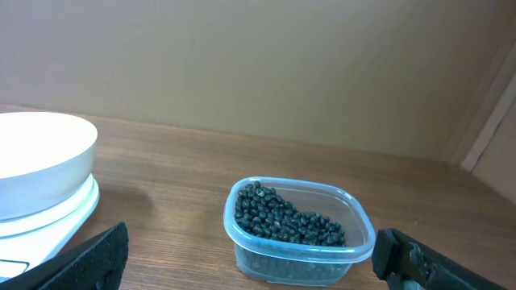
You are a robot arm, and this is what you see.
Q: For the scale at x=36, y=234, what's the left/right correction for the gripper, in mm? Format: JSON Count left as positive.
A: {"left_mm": 231}
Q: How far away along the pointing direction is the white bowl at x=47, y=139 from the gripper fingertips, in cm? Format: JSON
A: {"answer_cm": 25.3}
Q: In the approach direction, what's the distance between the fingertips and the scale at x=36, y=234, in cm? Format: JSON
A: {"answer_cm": 13.6}
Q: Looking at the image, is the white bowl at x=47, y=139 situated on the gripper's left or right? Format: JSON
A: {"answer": "left"}
